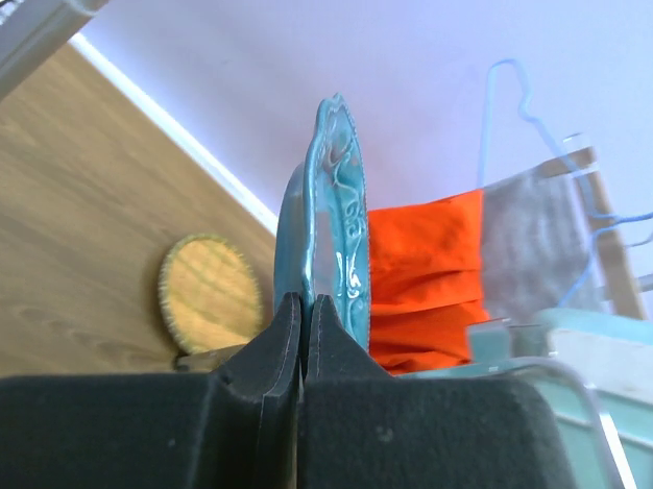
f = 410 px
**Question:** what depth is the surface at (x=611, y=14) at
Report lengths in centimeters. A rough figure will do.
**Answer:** 46 centimeters

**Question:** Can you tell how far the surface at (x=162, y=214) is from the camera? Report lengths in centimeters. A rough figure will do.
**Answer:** 54 centimeters

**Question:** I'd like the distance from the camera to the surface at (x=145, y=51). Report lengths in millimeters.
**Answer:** 541 millimeters

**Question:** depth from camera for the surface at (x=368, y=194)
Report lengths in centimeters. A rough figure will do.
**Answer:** 71 centimeters

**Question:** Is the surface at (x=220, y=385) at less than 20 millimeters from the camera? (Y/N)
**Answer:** N

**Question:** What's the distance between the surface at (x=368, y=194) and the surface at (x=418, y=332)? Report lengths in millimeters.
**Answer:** 298 millimeters

